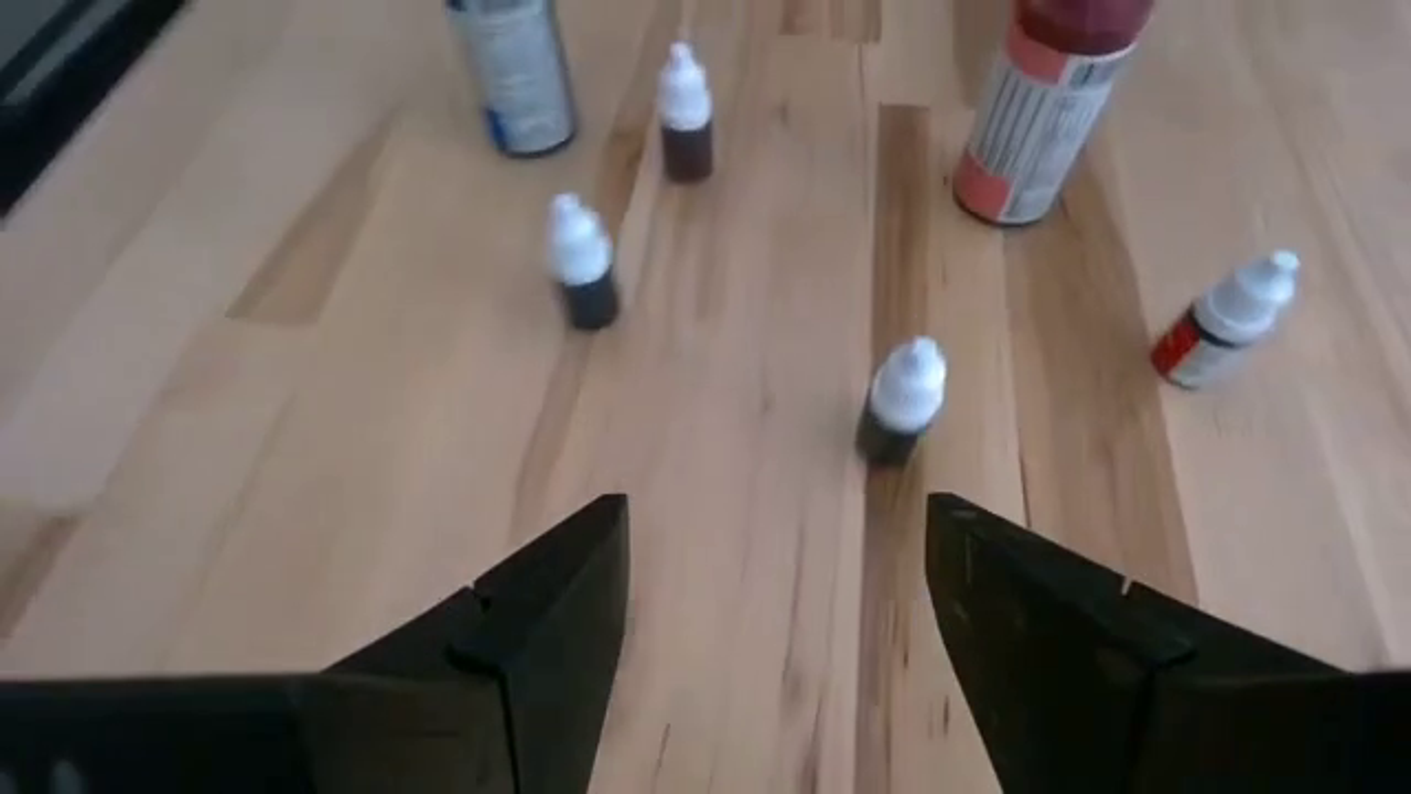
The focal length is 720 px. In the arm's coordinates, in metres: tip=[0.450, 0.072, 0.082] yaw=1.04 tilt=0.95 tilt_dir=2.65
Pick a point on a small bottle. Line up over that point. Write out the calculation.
Small bottle: pixel (1226, 320)
Where the gripper would land: (767, 660)
Offset right in the picture ≈ 0.128 m
Offset up in the picture ≈ 0.081 m
Picture right, in the arm's axes = (cos(yaw), sin(yaw)) = (cos(1.04), sin(1.04)) = (0.506, 0.862)
Picture up, in the arm's axes = (-sin(yaw), cos(yaw)) = (-0.862, 0.506)
Move = offset right · picture right + offset up · picture up = 0.128 · (0.506, 0.862) + 0.081 · (-0.862, 0.506) = (-0.005, 0.151) m
New position = tip + move = (0.450, 0.072) + (-0.005, 0.151) = (0.445, 0.223) m
Distance to move = √((-0.005)² + 0.151²) = 0.151 m
Lined up to begin with (within 0.02 m)? 0.151 ≥ 0.02, so no
